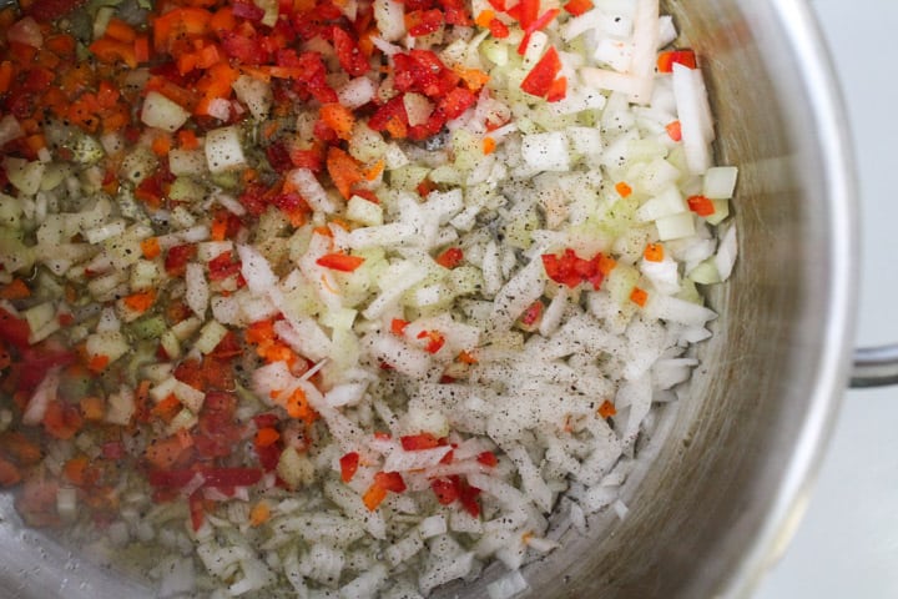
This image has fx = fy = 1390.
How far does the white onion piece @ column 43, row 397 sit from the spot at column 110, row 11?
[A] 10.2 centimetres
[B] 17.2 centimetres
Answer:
A
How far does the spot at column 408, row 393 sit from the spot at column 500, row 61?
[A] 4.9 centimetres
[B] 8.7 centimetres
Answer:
B
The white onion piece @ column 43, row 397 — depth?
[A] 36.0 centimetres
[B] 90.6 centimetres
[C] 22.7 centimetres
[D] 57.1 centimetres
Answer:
A
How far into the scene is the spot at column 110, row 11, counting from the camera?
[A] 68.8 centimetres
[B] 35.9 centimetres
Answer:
B
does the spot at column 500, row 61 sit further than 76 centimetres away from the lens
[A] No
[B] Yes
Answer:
A
